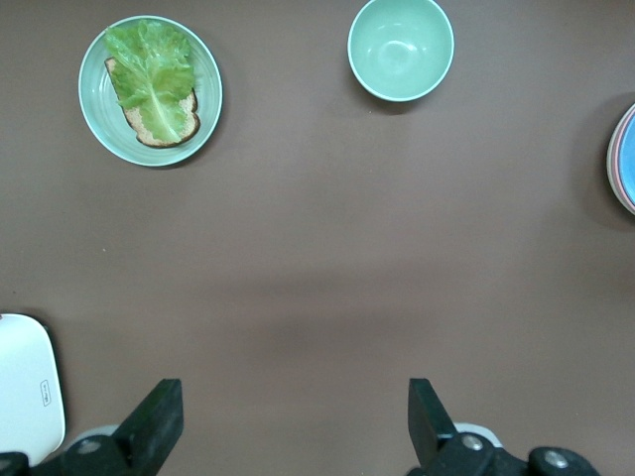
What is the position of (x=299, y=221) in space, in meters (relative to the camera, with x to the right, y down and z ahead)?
(-0.032, -0.030, 0.566)

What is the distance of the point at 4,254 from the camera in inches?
22.91

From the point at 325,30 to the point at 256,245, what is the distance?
1.047 ft

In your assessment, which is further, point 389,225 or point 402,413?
point 402,413

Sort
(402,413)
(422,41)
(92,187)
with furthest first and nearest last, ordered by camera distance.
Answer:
(402,413), (92,187), (422,41)

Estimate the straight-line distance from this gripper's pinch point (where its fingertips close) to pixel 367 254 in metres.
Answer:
0.416

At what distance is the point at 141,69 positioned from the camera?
51.2 centimetres

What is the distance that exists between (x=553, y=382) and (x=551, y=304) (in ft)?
0.409

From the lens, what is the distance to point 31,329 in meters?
0.563

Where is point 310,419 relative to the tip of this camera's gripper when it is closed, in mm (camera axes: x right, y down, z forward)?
(-6, 220, 443)

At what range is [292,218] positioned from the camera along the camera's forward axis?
56.5 centimetres

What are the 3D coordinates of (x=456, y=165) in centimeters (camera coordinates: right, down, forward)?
(19.6, -11.1, 55.1)

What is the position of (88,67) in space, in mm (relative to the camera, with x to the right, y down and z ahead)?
(-322, -243, 530)

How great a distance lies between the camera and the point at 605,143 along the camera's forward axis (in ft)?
1.783

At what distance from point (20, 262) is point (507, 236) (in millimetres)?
736

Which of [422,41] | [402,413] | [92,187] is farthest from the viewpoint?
[402,413]

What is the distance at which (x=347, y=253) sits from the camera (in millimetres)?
570

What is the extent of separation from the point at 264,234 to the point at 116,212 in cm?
22.4

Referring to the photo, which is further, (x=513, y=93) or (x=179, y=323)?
(x=179, y=323)

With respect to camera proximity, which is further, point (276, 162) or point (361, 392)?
point (361, 392)

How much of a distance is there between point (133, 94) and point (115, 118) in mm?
51

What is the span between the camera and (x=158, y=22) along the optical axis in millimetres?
516

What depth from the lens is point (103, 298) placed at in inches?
23.17

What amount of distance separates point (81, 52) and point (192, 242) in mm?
311

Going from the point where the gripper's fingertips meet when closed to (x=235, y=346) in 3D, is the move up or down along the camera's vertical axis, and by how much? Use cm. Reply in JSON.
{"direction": "down", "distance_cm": 9.9}

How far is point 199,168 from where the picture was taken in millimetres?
559

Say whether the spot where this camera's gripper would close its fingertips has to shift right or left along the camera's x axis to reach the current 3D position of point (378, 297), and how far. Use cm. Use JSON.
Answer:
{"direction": "right", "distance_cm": 9.7}
